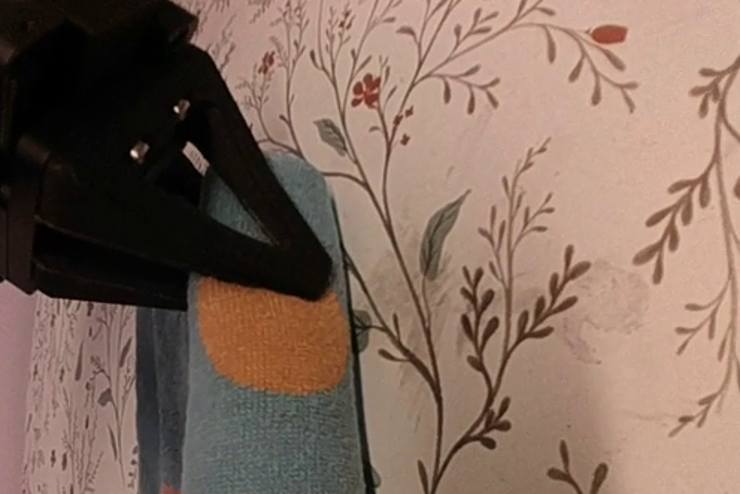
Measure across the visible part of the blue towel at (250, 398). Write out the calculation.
True size ≈ 4.5 cm
Opposite edges: (188, 396), (358, 402)
Size in pixels = √((358 - 188)² + (402 - 396)²) = 170 px
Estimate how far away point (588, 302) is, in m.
0.102
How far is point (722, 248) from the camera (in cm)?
7.9
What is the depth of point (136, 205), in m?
0.112
